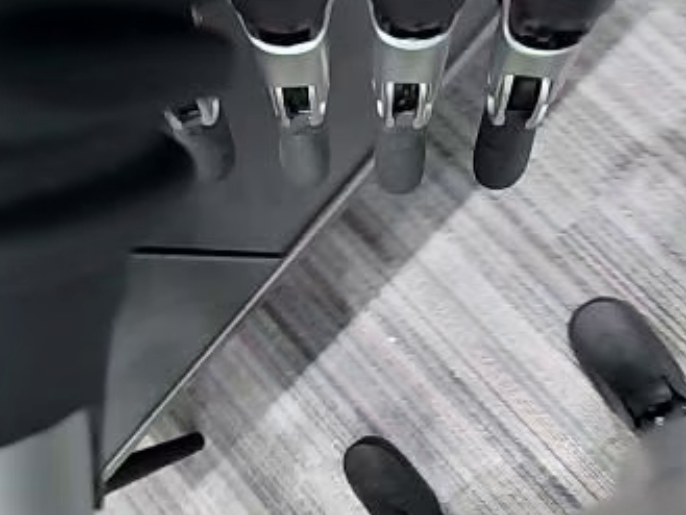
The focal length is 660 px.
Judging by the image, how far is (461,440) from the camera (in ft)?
2.043

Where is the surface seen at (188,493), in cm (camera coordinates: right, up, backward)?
(-17.7, -27.1, -73.3)

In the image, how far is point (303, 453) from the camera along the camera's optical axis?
682 millimetres

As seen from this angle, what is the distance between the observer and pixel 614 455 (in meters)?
0.572

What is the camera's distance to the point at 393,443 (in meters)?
0.647

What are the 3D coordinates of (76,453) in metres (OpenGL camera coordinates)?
(-0.029, -0.021, -0.070)

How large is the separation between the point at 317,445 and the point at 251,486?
9.7 cm

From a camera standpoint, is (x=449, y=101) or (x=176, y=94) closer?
(x=176, y=94)

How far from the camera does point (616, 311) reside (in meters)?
0.562

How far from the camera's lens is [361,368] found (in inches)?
26.18

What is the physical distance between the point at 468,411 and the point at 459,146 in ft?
0.836

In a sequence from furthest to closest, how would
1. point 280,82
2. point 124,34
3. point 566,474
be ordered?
point 566,474 → point 280,82 → point 124,34

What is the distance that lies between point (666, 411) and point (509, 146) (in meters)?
0.437

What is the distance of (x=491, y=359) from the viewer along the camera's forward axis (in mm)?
618

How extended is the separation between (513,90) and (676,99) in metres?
0.504

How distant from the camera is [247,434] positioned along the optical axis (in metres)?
0.709

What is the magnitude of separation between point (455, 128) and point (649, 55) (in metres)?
0.174

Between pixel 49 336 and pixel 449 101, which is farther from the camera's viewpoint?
pixel 449 101

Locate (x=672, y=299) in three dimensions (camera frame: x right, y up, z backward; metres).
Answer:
(0.285, -0.037, -0.568)

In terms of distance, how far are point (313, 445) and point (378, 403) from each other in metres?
0.087

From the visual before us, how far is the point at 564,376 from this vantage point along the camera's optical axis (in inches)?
23.34

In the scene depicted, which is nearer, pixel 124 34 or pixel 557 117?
pixel 124 34

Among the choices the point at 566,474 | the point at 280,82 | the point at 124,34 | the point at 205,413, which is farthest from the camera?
the point at 205,413
